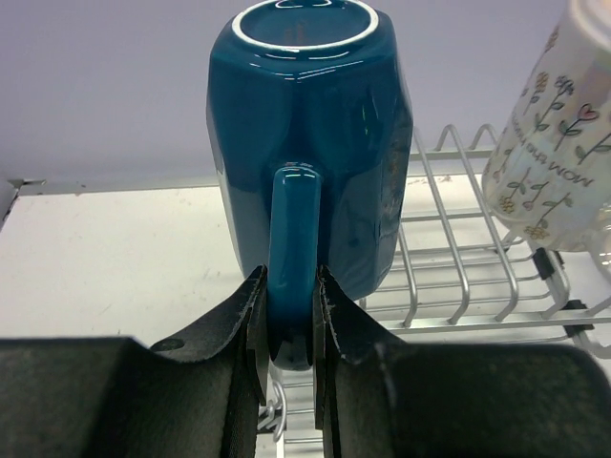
The estimated width of the handle @ (296,195) is 1.4 centimeters.
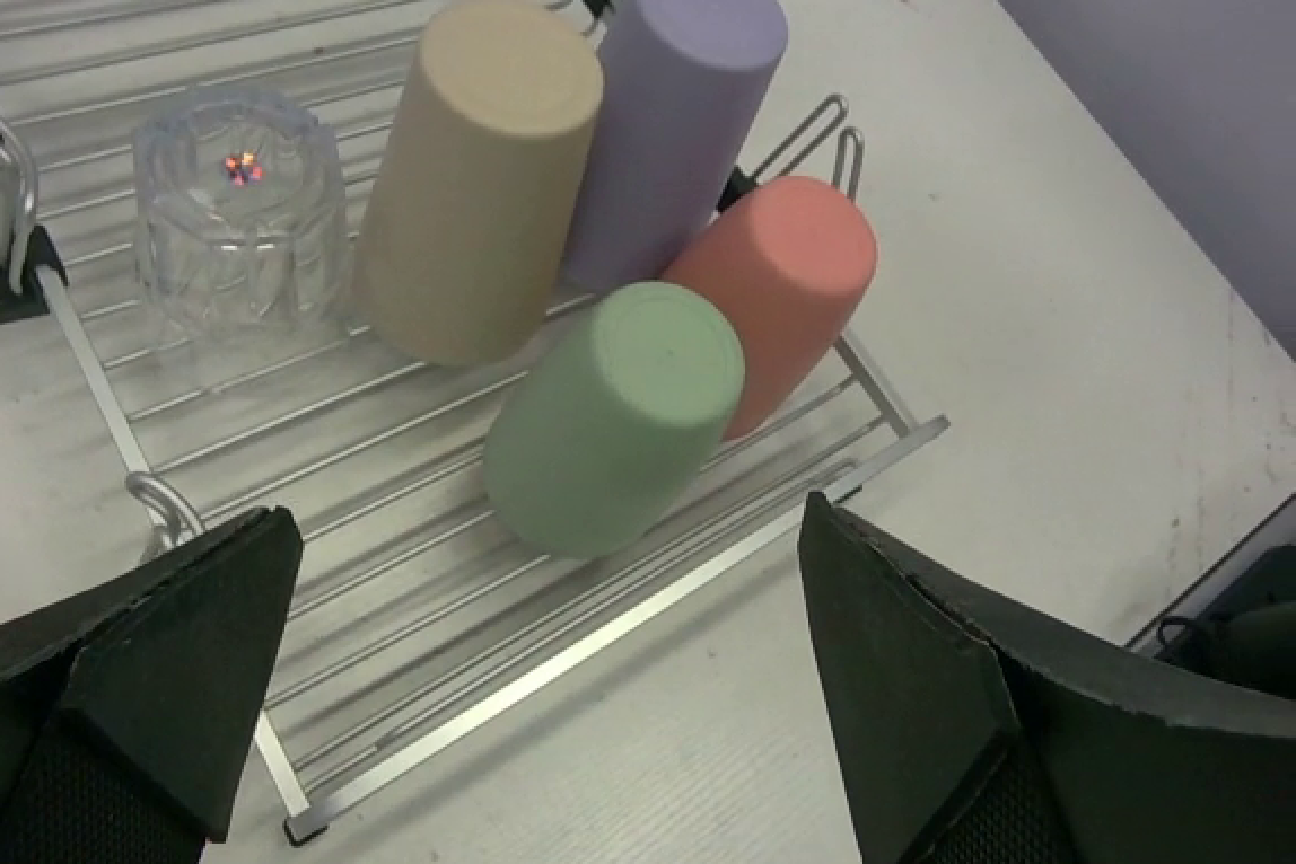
The estimated width of the green cup is 6.3 centimeters.
